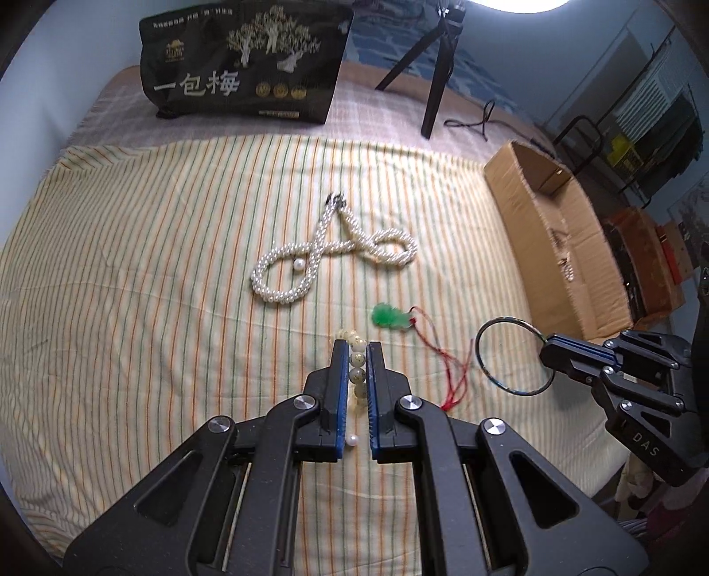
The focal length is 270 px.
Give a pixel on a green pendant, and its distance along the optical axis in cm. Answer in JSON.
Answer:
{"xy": [390, 317], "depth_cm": 20.4}

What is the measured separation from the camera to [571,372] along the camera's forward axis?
4.57 inches

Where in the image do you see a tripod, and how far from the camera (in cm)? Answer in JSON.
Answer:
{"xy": [439, 67], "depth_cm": 26.6}

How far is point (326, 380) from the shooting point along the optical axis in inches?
3.61

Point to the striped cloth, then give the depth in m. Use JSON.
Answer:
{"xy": [133, 266], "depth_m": 0.164}

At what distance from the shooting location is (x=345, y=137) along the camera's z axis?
0.928 feet

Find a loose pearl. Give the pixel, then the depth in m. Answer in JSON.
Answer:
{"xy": [352, 440], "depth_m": 0.162}

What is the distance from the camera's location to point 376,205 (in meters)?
0.246

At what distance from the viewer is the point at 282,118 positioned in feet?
0.891

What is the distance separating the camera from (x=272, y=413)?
7.3 centimetres

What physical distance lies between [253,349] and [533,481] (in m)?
0.172

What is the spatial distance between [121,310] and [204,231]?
0.094 meters

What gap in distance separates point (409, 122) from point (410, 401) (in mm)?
366

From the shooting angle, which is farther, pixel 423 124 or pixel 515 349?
pixel 423 124

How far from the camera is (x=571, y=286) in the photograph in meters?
0.280

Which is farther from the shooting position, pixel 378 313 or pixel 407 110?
pixel 407 110

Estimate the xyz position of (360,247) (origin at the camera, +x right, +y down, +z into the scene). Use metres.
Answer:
(0.004, -0.026, 0.221)

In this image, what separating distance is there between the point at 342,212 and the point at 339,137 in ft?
0.379

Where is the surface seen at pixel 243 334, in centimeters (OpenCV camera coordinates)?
(-7.6, 3.8, 17.4)

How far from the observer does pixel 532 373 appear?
21.8cm

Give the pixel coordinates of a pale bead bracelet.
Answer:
(357,361)

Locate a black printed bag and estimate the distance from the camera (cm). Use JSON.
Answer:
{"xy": [244, 62], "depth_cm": 20.0}

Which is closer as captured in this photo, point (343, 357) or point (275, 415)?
point (275, 415)
